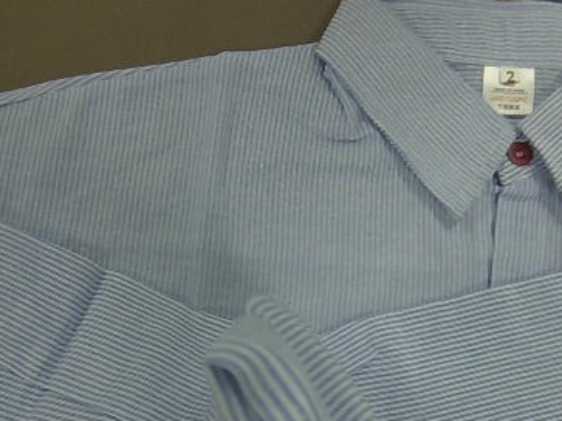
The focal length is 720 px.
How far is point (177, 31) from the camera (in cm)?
34.6
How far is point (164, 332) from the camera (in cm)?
32.1
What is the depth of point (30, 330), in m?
0.32
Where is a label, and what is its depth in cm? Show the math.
Location: (508, 87)
Edge pixels: (483, 90), (533, 90)
Apparent span = 533 - 483 = 50 px
Actual span ≈ 2.5 cm
Depth = focal length · actual span / apparent span = 720 · 2.5 / 50 = 36.0 cm
